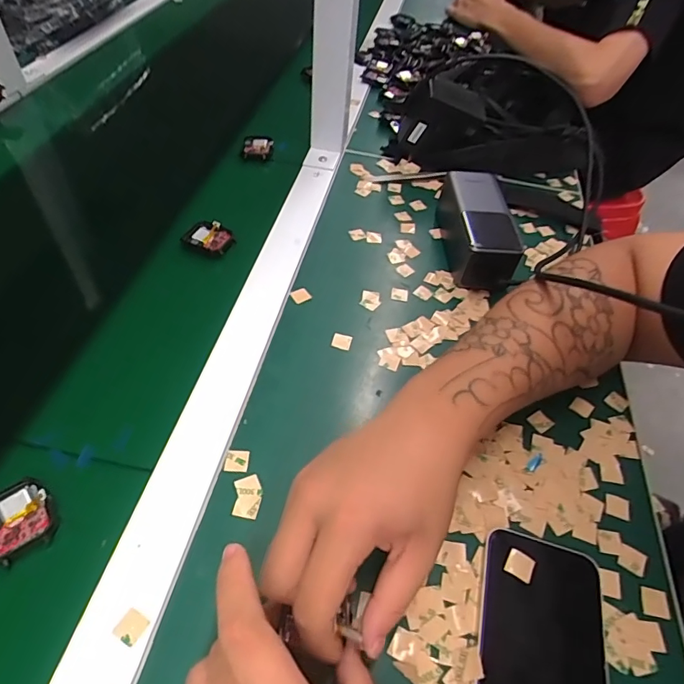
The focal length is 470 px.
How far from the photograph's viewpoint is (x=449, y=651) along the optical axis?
0.264m

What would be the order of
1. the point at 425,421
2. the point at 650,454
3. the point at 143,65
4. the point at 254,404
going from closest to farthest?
1. the point at 425,421
2. the point at 254,404
3. the point at 143,65
4. the point at 650,454

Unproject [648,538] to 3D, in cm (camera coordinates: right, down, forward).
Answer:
(20.6, 13.2, 31.8)

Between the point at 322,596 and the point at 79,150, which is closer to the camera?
the point at 322,596

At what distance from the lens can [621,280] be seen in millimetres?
344

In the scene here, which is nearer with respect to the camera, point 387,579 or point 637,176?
point 387,579

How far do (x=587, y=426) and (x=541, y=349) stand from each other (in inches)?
4.00

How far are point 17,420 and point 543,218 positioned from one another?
0.983m

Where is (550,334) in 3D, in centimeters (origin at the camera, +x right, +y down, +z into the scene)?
(14.4, -0.5, 32.7)

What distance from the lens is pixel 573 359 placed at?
0.329 metres

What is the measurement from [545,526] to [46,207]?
0.834 meters

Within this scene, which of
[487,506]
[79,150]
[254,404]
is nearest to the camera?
[487,506]

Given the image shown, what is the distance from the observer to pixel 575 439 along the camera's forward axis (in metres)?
0.363

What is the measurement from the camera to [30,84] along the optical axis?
0.673 metres

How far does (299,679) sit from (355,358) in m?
0.242

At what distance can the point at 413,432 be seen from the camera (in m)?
0.263

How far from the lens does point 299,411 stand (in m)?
0.355

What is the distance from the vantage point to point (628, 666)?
0.269 m

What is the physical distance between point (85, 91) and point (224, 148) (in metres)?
0.561

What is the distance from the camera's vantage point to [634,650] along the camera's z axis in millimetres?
274

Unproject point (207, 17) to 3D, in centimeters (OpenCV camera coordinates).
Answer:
(-30.4, -73.3, 107.1)

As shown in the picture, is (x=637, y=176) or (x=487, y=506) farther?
(x=637, y=176)

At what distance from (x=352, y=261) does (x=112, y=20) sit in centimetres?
81.7
